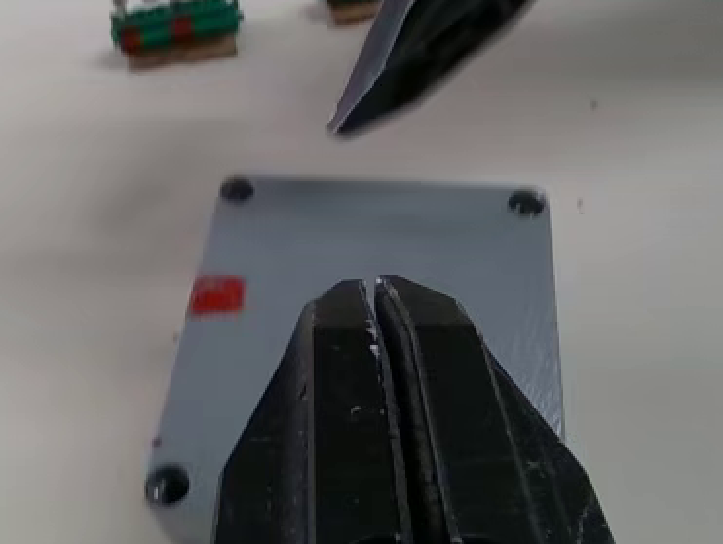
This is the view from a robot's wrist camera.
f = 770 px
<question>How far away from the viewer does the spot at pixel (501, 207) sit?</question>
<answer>about 16.0 centimetres</answer>
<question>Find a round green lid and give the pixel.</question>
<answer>no round green lid visible</answer>
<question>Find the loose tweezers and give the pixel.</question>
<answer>not found</answer>
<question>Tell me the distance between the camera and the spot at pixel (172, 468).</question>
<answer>about 12.9 centimetres</answer>
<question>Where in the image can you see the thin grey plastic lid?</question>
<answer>(332, 238)</answer>
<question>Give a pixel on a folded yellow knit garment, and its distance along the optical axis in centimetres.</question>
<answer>no folded yellow knit garment in view</answer>
